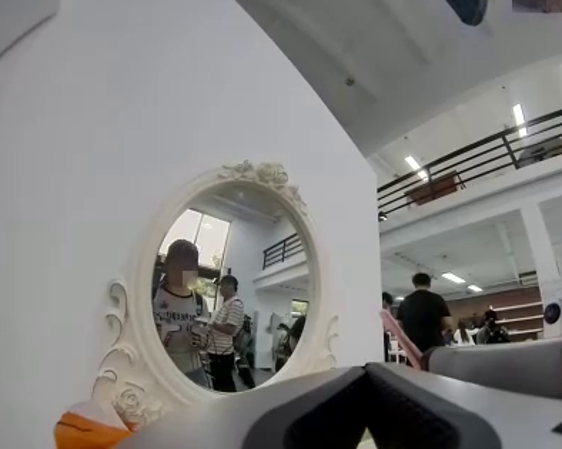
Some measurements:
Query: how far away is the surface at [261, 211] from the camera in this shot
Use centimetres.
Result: 69.5 cm
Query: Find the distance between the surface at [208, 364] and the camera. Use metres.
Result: 0.467 m
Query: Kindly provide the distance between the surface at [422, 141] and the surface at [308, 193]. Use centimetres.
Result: 275.5 cm
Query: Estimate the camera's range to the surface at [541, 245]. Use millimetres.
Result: 1091 mm
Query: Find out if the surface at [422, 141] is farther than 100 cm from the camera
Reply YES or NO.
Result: YES
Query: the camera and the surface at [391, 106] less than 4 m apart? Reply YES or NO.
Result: YES
